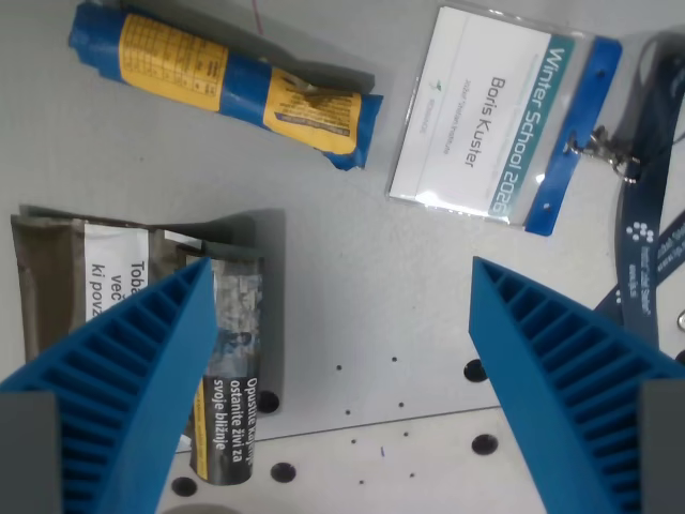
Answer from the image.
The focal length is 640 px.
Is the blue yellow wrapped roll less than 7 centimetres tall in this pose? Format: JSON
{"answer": true}
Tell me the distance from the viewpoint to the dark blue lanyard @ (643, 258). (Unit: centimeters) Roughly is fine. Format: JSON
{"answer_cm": 38}
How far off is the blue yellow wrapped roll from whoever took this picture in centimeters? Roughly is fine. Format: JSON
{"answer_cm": 30}
